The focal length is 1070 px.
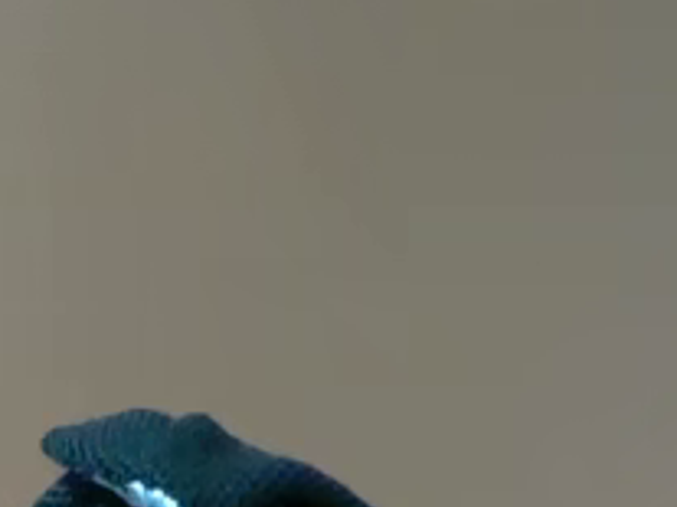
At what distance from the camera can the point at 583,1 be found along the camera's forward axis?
484 millimetres

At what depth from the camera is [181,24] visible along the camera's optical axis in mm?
462

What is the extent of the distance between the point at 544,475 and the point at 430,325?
4.44 inches

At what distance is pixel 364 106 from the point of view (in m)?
0.49

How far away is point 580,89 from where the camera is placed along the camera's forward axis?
503 millimetres

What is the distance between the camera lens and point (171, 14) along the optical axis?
1.505ft

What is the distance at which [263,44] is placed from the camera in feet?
1.54

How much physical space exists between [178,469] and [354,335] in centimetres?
45.2

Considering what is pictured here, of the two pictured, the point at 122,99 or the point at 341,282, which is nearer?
the point at 122,99

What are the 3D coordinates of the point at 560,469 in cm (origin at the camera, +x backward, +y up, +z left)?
(-59.3, -11.2, -11.4)

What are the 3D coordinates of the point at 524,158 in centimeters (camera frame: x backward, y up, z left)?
(-51.4, 4.6, -8.6)

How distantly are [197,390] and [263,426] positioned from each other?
4.0cm

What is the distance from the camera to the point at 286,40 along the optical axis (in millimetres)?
472

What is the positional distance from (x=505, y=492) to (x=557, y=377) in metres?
0.07

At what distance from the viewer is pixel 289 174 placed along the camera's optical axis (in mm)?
500

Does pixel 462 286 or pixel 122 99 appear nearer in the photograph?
pixel 122 99

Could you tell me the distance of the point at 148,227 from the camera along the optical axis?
500mm

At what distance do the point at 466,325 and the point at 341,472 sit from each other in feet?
0.34

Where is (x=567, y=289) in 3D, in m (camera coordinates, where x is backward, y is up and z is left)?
(-0.547, -0.016, -0.111)

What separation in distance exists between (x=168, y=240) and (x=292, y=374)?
9.6cm
